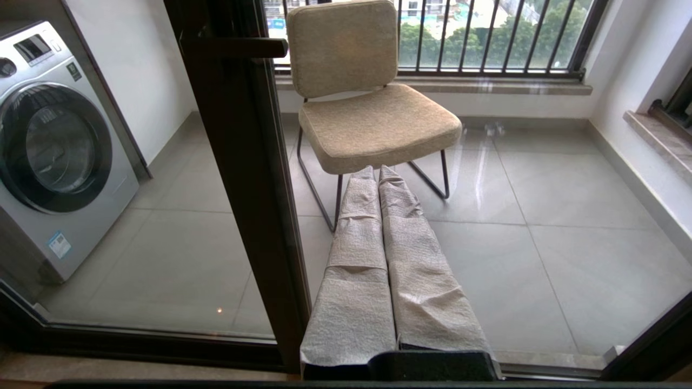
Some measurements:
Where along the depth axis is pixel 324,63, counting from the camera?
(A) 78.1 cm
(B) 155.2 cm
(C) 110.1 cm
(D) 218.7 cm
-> (B) 155.2 cm
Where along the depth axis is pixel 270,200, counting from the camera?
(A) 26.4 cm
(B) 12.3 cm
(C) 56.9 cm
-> (C) 56.9 cm
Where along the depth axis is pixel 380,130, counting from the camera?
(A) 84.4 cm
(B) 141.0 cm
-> (B) 141.0 cm
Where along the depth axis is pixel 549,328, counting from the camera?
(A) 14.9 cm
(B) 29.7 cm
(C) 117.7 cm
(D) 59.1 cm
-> (C) 117.7 cm
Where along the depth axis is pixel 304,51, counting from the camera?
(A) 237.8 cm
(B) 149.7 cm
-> (B) 149.7 cm
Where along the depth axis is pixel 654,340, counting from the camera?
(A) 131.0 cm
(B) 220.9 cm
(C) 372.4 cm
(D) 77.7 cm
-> (D) 77.7 cm
